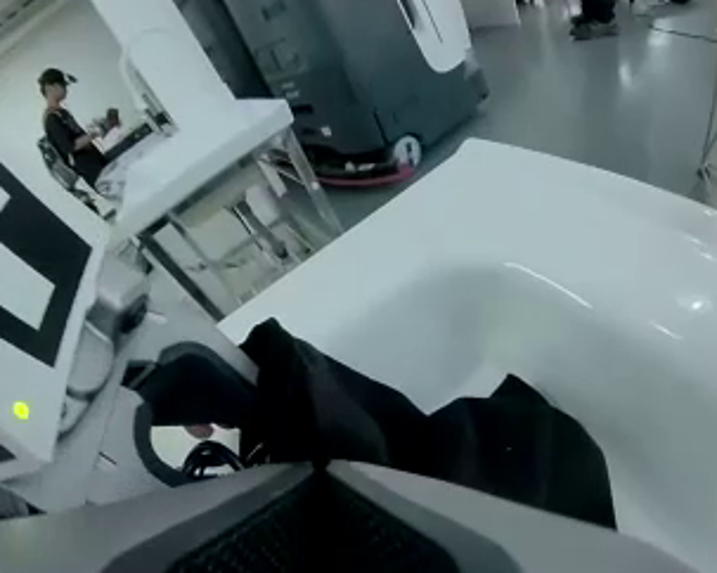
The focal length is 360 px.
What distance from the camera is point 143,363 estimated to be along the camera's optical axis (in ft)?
0.478

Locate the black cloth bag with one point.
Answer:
[521,448]

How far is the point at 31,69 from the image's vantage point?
7.514 feet

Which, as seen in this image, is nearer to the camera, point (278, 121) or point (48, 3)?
point (278, 121)

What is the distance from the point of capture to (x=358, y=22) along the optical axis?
39.20 inches

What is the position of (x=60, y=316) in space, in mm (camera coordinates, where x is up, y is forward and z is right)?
(-9, 84, -86)

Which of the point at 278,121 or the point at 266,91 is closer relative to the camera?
the point at 278,121

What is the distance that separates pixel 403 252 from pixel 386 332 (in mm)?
68

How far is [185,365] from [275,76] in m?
1.383

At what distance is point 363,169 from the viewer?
1.288 meters

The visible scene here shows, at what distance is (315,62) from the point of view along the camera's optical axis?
1074 mm

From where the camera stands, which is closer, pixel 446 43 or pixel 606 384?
pixel 606 384

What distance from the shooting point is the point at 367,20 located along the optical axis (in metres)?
1.005

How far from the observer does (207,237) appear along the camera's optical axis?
168.3 centimetres

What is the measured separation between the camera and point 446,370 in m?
0.306

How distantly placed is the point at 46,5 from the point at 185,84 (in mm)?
2948

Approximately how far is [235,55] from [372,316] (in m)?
1.688

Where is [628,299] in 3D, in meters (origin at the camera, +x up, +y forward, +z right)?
(-0.007, 0.191, 0.161)
